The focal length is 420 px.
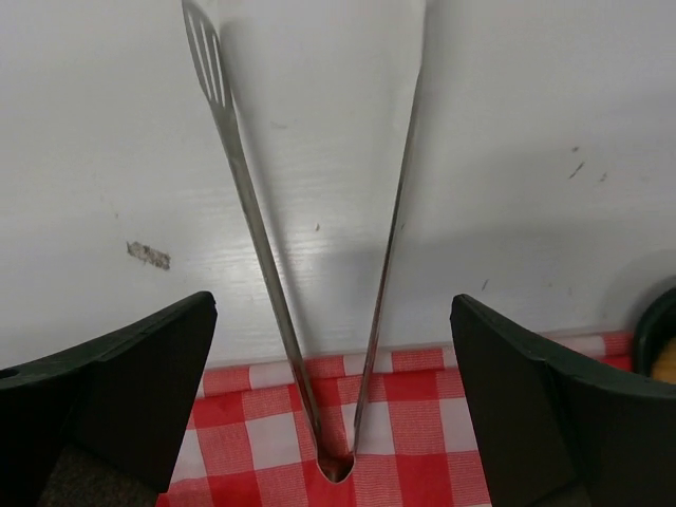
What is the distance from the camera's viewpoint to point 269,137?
248 millimetres

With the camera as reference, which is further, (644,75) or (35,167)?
(35,167)

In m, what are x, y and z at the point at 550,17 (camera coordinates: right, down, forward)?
(0.113, -0.129, 0.227)

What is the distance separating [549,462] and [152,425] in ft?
0.301

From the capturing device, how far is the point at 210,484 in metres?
0.246

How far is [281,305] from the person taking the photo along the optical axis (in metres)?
0.250

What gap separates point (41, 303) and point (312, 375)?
0.615 ft

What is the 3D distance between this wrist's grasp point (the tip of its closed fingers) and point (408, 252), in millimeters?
102

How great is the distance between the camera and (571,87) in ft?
0.744

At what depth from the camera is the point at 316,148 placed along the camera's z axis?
0.245 meters

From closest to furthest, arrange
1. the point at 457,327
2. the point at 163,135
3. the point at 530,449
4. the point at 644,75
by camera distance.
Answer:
the point at 530,449 → the point at 457,327 → the point at 644,75 → the point at 163,135

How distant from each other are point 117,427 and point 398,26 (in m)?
0.237

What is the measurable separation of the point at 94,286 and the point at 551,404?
0.908 ft

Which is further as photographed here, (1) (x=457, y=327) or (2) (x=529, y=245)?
(2) (x=529, y=245)

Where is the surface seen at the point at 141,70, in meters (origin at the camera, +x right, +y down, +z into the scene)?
(-0.129, -0.113, 0.257)

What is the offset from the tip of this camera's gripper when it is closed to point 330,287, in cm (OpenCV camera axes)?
(-0.4, 0.3, 9.7)

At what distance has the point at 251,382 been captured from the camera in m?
0.245

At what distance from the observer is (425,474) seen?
235 mm

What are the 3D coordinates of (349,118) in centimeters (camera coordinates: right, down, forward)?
(0.1, -7.7, 24.2)

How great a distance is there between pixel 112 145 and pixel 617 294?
31.4cm

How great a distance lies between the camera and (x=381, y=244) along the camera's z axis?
0.795 feet

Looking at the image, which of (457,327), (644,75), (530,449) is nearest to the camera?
(530,449)

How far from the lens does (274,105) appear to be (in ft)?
0.812

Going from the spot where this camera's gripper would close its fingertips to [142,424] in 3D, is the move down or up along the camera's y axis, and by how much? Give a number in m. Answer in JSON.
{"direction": "down", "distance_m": 0.023}

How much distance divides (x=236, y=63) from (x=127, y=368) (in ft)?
0.692

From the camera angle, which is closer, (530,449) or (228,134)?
(530,449)

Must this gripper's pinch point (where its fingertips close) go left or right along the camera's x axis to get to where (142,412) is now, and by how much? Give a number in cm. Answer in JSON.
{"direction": "left", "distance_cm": 4.4}
